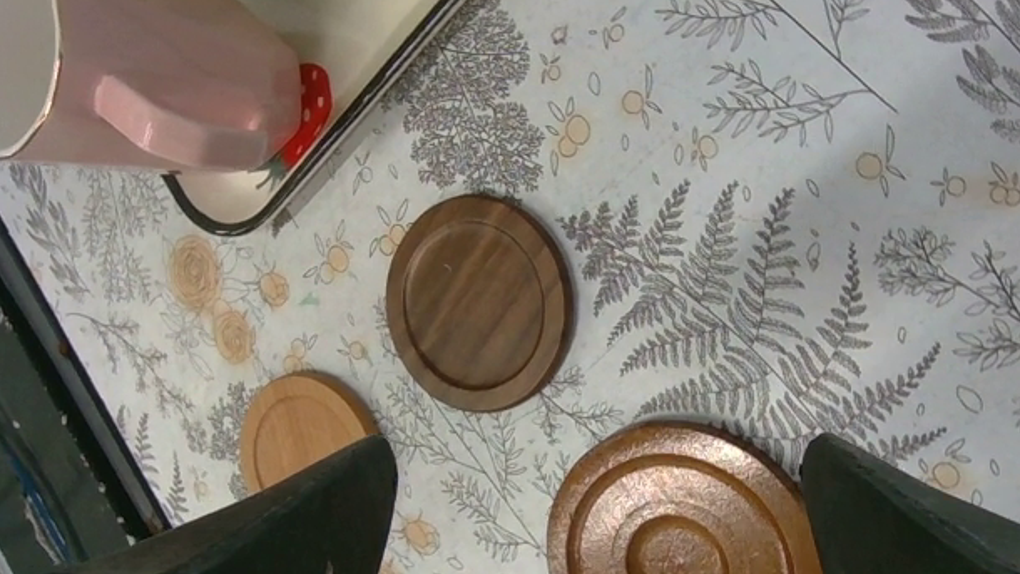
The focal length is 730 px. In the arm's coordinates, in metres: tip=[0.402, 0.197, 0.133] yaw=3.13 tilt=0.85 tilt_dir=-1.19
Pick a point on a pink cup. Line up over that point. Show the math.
Pink cup: pixel (91, 61)
Where the gripper would land: (741, 375)
Gap right in the picture ≈ -0.184 m
Gap up in the picture ≈ 0.105 m
Picture right, in the arm's axes = (cos(yaw), sin(yaw)) = (cos(3.13), sin(3.13)) = (-1.000, 0.012)
Picture up, in the arm's axes = (-sin(yaw), cos(yaw)) = (-0.012, -1.000)
Move = gap right * picture right + gap up * picture up = -0.184 * (-1.000, 0.012) + 0.105 * (-0.012, -1.000) = (0.183, -0.107) m
Goal = tip + move = (0.402, 0.197) + (0.183, -0.107) = (0.585, 0.090) m
Length of the move = sqrt(0.183^2 + (-0.107)^2) = 0.212 m
Lined up to begin with (within 0.02 m)? 0.212 >= 0.02, so no
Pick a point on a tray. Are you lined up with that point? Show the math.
Tray: pixel (357, 5)
Where the gripper would land: (741, 375)
Gap right in the picture ≈ -0.167 m
Gap up in the picture ≈ 0.153 m
Picture right, in the arm's axes = (cos(yaw), sin(yaw)) = (cos(3.13), sin(3.13)) = (-1.000, 0.012)
Picture up, in the arm's axes = (-sin(yaw), cos(yaw)) = (-0.012, -1.000)
Move = gap right * picture right + gap up * picture up = -0.167 * (-1.000, 0.012) + 0.153 * (-0.012, -1.000) = (0.165, -0.155) m
Goal = tip + move = (0.402, 0.197) + (0.165, -0.155) = (0.567, 0.042) m
Length of the move = sqrt(0.165^2 + (-0.155)^2) = 0.226 m
Lined up (within 0.02 m)? 0.226 >= 0.02, so no
